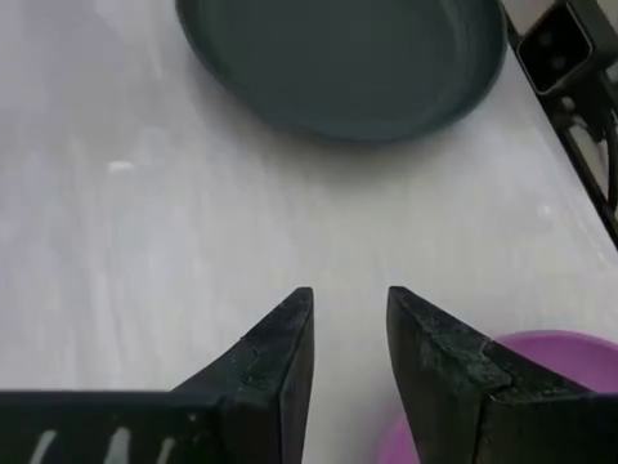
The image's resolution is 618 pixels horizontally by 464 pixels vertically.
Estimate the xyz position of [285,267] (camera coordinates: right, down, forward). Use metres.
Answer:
(-0.013, 0.019, 0.223)

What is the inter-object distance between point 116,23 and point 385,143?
0.178 m

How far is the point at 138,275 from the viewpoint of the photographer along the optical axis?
20.6 centimetres

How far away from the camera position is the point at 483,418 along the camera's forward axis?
5.5cm

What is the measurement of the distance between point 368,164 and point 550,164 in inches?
5.09

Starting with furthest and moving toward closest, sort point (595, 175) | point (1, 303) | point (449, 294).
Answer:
point (595, 175), point (449, 294), point (1, 303)

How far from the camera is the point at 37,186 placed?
8.41 inches

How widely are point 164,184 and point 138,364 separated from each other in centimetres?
9.3

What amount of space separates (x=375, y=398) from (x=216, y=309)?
9.2 cm

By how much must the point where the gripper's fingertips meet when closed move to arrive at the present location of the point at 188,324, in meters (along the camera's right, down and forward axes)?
(-0.070, 0.025, 0.094)

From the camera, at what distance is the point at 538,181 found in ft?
0.892

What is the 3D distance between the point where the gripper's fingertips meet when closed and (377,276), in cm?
12.5

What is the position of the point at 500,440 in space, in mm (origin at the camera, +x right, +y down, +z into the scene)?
(24, 26, 52)

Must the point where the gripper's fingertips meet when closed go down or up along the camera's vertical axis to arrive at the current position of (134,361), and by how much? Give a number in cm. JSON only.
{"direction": "down", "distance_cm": 4.0}

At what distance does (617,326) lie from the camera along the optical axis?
248 millimetres

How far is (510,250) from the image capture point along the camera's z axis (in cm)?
25.1

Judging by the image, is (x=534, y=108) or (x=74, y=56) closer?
(x=74, y=56)

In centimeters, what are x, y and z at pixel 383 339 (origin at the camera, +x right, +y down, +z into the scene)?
(3.9, 5.7, 22.0)

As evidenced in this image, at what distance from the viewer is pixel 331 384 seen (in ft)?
0.683

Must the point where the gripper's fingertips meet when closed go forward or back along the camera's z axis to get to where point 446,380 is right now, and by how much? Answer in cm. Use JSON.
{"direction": "back", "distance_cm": 4.3}

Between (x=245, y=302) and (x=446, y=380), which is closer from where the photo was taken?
(x=446, y=380)

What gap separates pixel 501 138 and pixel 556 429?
27.1cm

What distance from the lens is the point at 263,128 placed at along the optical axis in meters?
0.248

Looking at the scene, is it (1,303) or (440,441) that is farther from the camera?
(1,303)

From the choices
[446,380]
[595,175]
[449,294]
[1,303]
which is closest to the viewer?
[446,380]

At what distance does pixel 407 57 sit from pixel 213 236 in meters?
0.169

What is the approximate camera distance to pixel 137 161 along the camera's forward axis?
0.746ft
